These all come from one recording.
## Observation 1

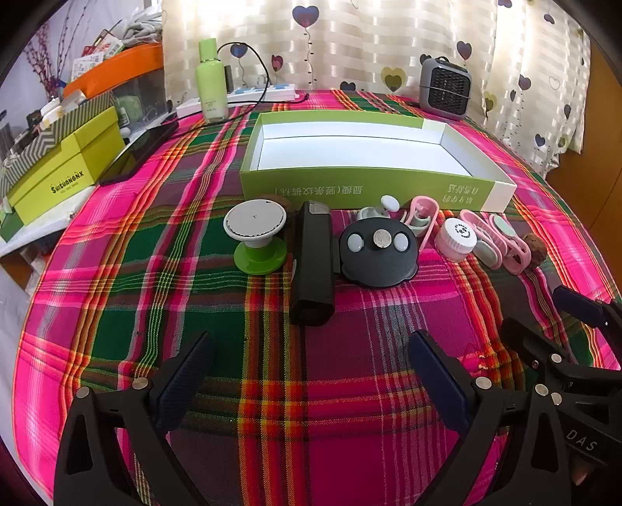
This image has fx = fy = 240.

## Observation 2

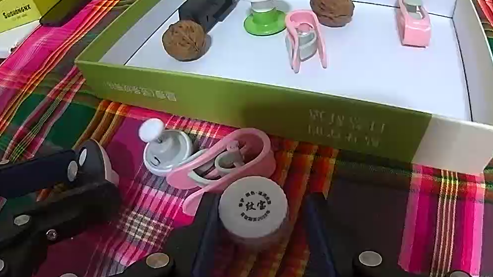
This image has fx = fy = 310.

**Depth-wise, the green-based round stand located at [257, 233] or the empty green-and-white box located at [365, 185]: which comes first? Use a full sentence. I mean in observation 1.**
Comparing the green-based round stand located at [257, 233] and the empty green-and-white box located at [365, 185], the smaller distance from the camera belongs to the green-based round stand.

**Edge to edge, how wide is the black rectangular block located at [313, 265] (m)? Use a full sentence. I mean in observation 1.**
The estimated width of the black rectangular block located at [313, 265] is 0.018 metres.

